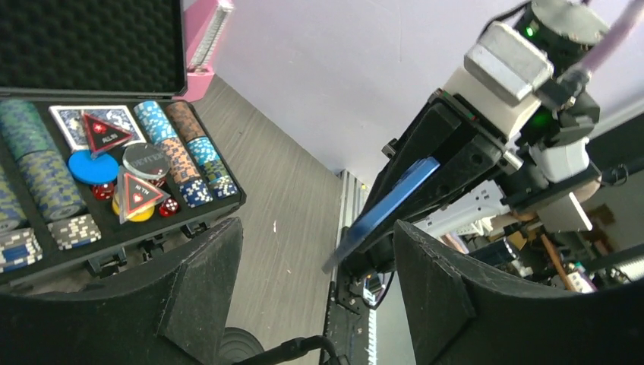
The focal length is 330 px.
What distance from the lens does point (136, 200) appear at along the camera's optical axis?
1.332ft

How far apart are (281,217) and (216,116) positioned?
25.0 centimetres

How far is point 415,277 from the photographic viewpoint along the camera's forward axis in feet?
0.376

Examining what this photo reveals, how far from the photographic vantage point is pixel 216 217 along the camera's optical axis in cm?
50.8

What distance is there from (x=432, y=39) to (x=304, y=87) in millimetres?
299

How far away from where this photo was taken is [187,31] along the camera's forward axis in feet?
1.806

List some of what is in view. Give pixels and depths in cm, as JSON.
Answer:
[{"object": "open black poker chip case", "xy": [114, 175], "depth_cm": 39.5}, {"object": "phone", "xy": [395, 199], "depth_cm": 17.9}]

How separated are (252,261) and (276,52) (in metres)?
0.464

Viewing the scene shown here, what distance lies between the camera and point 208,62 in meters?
0.612

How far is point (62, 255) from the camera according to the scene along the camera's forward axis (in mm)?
325

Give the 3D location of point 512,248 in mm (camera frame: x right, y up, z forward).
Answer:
(542, -185, 928)

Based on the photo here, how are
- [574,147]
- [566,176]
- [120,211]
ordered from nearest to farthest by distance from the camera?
[120,211] → [574,147] → [566,176]

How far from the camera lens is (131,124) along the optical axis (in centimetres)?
45.2

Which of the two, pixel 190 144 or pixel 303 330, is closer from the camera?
pixel 190 144

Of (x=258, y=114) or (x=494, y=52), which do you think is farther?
(x=258, y=114)

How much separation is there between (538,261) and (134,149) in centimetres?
416.9

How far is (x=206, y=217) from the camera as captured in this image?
0.473m

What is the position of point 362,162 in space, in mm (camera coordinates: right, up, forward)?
(112, 58, 908)
